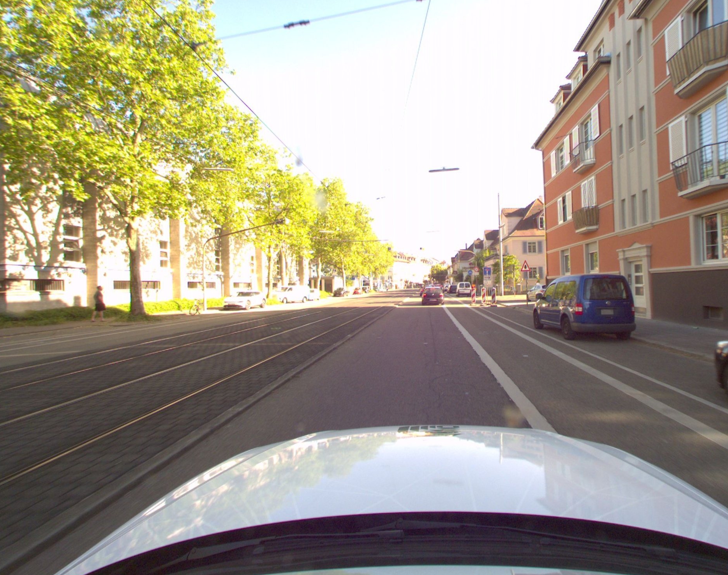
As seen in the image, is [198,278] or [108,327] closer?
[108,327]

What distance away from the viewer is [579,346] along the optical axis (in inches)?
333

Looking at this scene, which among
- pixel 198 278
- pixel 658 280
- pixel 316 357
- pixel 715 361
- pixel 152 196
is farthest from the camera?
pixel 198 278

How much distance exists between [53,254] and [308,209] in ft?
59.8

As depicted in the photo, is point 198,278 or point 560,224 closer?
point 560,224

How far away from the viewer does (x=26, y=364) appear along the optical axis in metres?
8.99

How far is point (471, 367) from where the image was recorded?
6.72 metres

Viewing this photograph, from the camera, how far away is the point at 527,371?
244 inches

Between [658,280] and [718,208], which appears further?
[658,280]

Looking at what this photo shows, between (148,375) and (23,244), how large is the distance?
2032cm

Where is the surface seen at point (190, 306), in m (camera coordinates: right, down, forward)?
(-13.18, 1.46, 32.22)

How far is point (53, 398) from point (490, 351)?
7.32m

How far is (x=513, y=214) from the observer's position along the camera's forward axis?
46938 mm

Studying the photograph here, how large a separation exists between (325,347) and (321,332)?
10.1 feet

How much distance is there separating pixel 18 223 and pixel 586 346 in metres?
26.4

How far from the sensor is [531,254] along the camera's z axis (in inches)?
1705

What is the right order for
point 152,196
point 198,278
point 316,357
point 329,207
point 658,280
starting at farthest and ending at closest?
1. point 329,207
2. point 198,278
3. point 152,196
4. point 658,280
5. point 316,357

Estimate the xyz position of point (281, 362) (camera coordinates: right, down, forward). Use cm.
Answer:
(-151, 142, 766)

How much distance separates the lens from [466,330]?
12262 millimetres

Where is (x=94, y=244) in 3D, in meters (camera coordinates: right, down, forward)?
(-15.63, -2.58, 25.31)

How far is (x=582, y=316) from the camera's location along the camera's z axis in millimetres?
9173

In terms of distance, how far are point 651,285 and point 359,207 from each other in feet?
144

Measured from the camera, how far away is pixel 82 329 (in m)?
19.4
